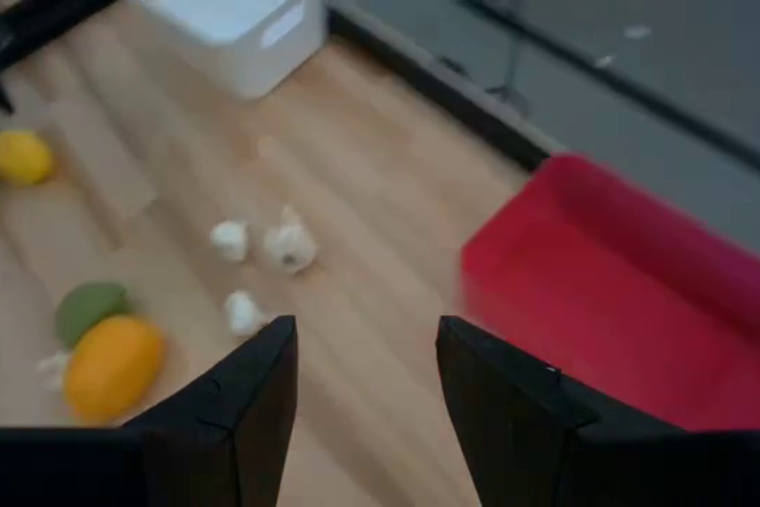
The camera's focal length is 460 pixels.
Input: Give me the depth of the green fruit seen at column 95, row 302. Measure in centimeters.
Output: approx. 35.3 centimeters
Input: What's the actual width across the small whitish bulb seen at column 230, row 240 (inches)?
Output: approx. 1.2 inches
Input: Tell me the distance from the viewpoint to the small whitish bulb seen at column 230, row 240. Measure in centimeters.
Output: approx. 37.6 centimeters
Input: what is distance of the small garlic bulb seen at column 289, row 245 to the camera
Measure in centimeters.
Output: approx. 34.7 centimeters
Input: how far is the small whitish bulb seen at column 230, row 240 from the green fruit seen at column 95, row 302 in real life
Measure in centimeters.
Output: approx. 11.4 centimeters
